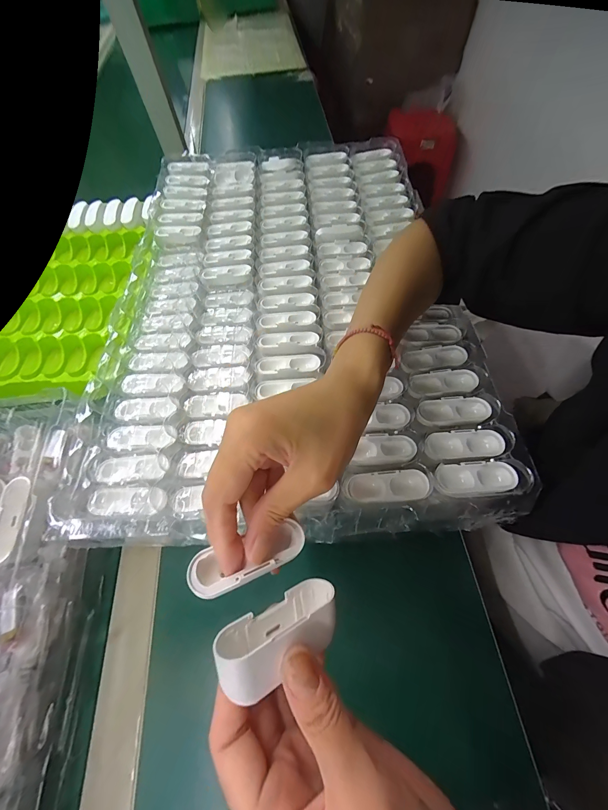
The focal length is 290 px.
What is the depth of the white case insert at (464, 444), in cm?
25.7
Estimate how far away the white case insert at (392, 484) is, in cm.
24.1
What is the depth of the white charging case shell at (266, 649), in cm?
14.8
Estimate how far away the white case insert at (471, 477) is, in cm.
24.2
